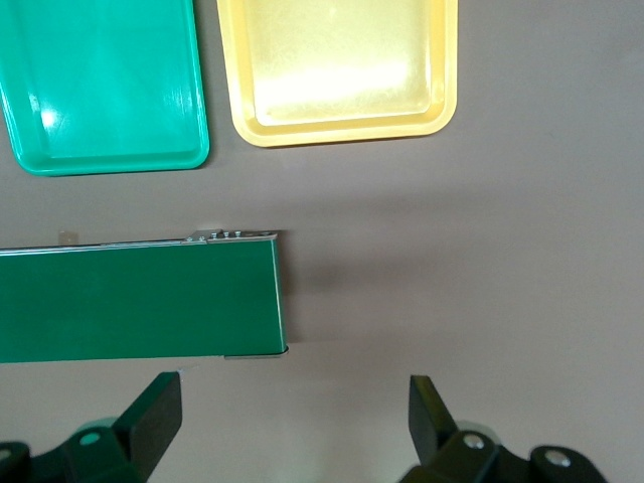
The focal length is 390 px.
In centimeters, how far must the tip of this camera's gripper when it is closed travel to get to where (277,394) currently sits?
46.8

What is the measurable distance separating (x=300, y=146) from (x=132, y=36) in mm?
242

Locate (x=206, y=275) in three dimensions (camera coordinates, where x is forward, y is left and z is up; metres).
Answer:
(0.475, 0.144, -0.039)

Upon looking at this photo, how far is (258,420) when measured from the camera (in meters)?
0.608

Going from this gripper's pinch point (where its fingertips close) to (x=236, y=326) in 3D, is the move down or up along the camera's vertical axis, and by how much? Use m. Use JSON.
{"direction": "down", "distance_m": 0.045}

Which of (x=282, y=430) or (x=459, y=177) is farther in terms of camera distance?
(x=282, y=430)

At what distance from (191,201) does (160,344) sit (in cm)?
19.1

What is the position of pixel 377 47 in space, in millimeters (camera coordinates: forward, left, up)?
(462, -63, 233)

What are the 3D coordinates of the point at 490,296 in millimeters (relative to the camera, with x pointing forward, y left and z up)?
(539, -230, -74)

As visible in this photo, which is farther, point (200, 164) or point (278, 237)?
point (278, 237)

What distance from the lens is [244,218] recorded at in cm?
52.5

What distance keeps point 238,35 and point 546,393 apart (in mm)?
647

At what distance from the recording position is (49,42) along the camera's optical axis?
1.560ft

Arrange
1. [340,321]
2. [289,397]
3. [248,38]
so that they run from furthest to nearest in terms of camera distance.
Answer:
[289,397] → [340,321] → [248,38]

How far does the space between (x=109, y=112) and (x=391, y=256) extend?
412 mm

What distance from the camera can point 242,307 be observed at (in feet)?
1.591

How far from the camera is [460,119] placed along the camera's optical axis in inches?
18.93

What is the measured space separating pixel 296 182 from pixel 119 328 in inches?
11.62

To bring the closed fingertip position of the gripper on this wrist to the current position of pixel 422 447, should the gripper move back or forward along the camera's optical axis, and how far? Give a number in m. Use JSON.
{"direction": "back", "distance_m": 0.034}

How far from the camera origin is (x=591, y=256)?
1.702 ft

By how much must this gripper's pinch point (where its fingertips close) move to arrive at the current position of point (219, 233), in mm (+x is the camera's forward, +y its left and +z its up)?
(316, 118, 71)

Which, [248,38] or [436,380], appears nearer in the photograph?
[248,38]

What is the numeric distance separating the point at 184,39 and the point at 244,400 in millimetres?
510

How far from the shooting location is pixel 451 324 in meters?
0.552

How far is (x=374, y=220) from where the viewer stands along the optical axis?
51.8cm

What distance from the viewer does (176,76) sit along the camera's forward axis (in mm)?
480

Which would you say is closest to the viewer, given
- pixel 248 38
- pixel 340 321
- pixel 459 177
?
pixel 248 38
